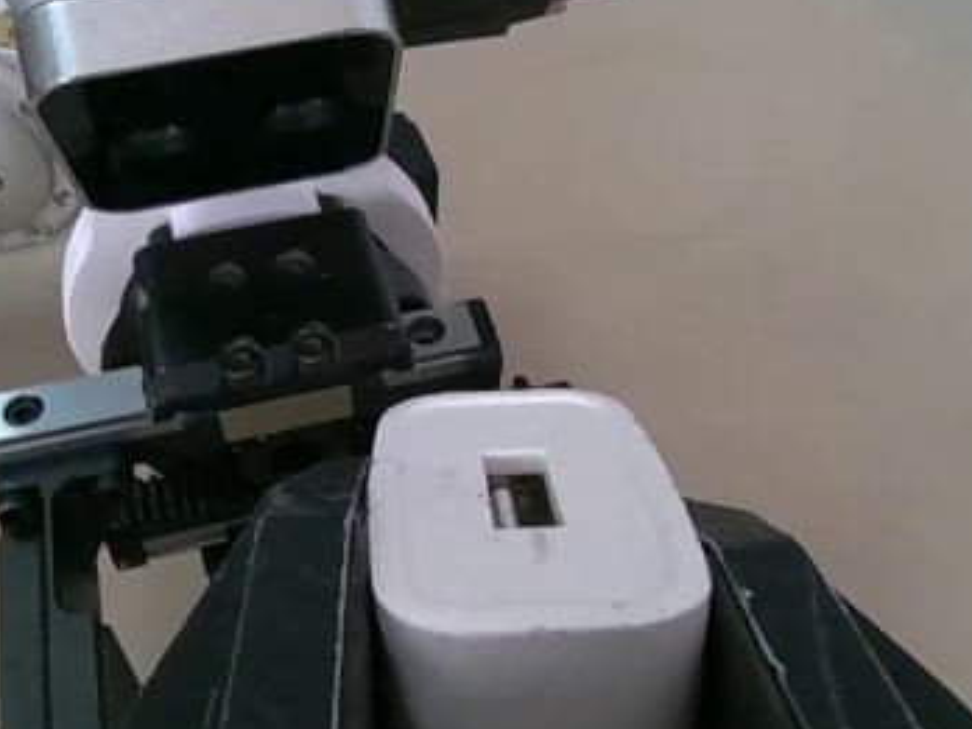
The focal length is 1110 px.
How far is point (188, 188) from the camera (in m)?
0.146
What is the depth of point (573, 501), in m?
0.079
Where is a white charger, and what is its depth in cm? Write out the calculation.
Position in the image: (540, 587)
Edge pixels: (397, 720), (690, 716)
Size in the image = sqrt((690 - 397)^2 + (720 - 716)^2) = 293 px
Actual size: about 1.9 cm
Distance from the camera = focal length * actual size / size in the image = 1110 * 1.9 / 293 = 7.2 cm
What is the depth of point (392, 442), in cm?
8.7
